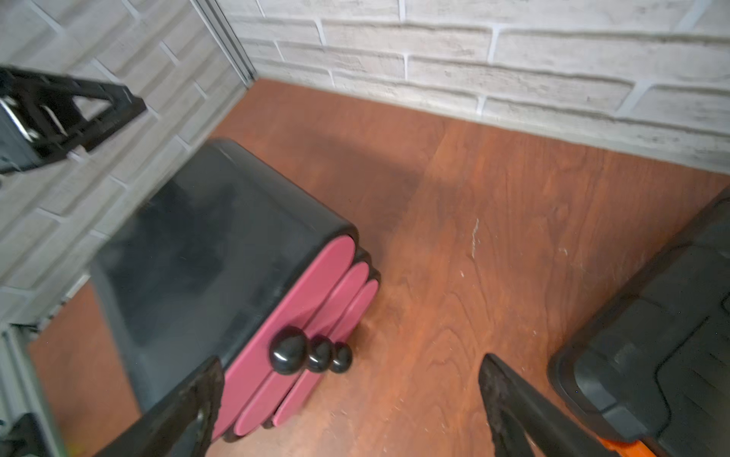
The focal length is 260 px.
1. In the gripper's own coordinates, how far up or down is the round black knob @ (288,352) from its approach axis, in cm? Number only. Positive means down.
6.1
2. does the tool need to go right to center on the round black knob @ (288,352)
No.
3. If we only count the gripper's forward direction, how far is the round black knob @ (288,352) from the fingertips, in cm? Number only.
5.6
